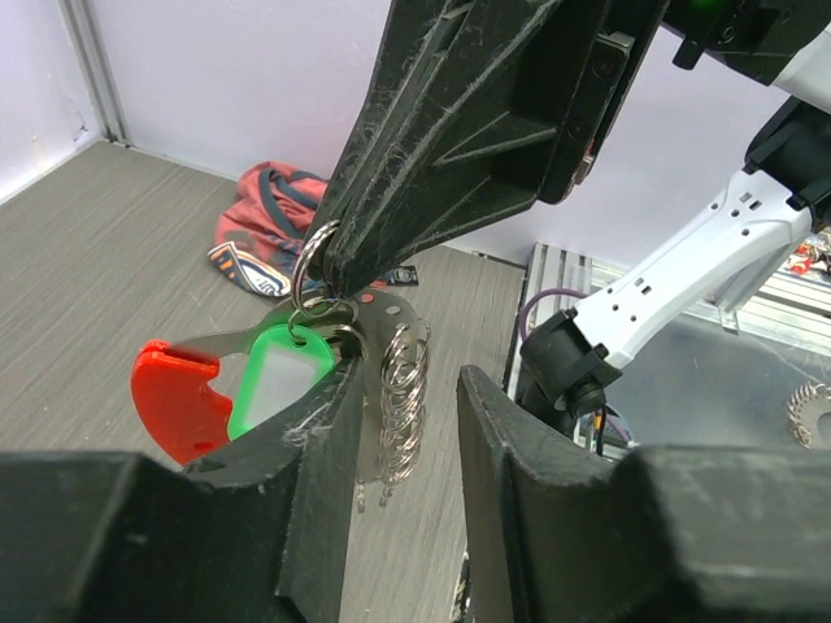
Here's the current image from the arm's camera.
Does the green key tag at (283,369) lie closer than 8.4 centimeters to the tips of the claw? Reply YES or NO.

YES

